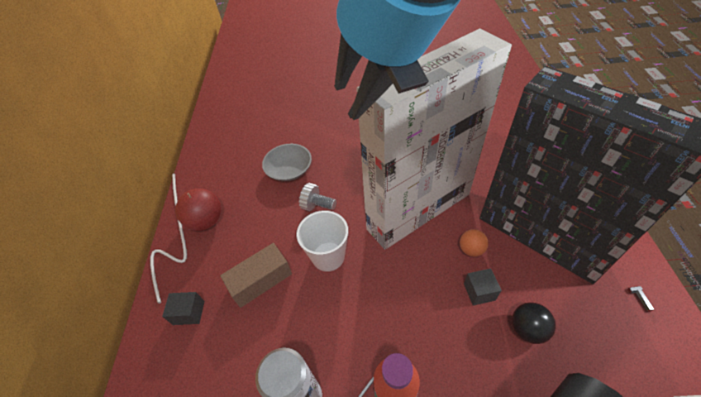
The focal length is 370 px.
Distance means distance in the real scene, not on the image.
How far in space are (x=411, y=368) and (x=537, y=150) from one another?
30.9 cm

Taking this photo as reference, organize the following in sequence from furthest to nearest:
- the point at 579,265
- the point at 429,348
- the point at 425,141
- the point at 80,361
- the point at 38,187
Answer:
the point at 80,361 → the point at 38,187 → the point at 579,265 → the point at 429,348 → the point at 425,141

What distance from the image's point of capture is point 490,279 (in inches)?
21.07

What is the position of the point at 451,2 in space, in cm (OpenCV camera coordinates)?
(5.3, -10.3, 19.6)

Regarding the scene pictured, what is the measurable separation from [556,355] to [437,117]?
0.355 meters

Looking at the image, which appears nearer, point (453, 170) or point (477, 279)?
point (477, 279)

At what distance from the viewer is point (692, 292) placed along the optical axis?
1170mm

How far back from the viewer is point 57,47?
2.323 feet

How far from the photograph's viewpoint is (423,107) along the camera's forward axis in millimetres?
429

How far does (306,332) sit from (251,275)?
0.116 m

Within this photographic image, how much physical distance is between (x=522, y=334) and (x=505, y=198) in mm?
195

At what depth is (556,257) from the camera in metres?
0.572

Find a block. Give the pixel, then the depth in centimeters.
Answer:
[183,308], 54.2 centimeters

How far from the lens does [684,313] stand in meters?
0.521

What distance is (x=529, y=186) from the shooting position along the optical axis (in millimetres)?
521

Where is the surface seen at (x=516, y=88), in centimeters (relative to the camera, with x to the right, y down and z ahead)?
(37.8, -25.0, 85.2)

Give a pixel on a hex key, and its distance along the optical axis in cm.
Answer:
(641, 297), 53.2 cm

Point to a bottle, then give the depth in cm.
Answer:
(396, 377), 36.0 cm

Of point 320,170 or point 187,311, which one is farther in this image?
point 320,170

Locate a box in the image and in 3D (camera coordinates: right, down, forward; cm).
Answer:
(589, 170), at (28.4, -3.3, 44.3)

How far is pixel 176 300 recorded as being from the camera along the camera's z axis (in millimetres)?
551
